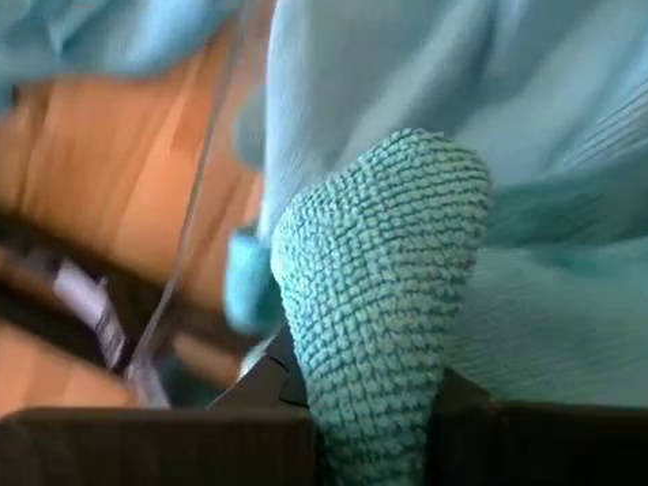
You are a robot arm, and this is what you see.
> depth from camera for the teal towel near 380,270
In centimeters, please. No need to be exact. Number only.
7
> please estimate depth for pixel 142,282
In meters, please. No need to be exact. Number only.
0.28
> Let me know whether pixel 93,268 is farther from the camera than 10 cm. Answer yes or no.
Yes
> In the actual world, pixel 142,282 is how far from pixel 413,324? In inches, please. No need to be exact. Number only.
10
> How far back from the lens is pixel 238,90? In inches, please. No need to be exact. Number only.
10
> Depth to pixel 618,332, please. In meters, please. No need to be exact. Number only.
0.12
